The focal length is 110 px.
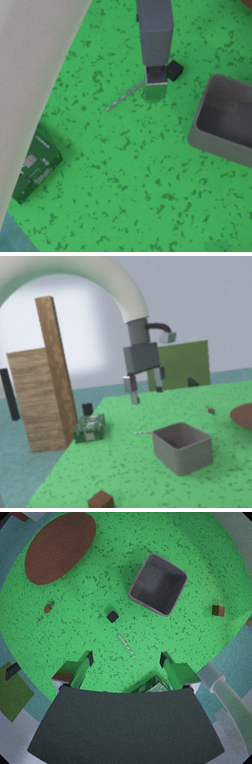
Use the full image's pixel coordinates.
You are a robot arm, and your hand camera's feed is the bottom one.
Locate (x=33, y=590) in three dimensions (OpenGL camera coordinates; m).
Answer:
(-0.280, 0.145, -0.213)

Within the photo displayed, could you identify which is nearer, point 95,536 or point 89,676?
point 95,536

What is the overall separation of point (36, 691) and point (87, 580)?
2348mm

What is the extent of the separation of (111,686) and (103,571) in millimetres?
318

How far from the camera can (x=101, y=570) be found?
20.7cm

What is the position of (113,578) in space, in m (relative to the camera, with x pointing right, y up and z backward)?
(-0.028, 0.133, -0.214)

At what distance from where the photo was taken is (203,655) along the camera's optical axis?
27.0cm

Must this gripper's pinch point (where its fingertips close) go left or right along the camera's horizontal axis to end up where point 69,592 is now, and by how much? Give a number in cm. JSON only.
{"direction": "left", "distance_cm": 13.9}

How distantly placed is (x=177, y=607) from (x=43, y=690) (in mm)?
590

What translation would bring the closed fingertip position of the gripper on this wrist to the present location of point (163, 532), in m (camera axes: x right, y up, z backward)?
(0.097, 0.301, -0.018)

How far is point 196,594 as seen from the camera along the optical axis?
218 mm

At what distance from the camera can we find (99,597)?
227 mm

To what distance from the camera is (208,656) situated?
10.68 inches

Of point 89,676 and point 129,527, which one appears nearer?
point 129,527

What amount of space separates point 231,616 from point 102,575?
1.358ft

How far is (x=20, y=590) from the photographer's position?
208mm

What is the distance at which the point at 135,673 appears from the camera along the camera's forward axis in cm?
28.6

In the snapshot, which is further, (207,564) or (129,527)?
(207,564)

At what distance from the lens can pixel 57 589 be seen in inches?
8.55

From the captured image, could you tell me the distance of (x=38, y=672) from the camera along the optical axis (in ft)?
0.991

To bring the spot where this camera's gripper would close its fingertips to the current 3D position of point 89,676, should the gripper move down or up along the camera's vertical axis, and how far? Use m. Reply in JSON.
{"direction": "down", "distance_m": 0.086}

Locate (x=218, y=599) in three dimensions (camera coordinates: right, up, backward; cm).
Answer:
(27.4, 11.3, -21.7)

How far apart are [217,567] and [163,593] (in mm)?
225

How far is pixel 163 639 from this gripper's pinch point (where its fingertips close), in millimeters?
143

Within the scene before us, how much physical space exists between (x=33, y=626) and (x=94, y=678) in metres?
0.261
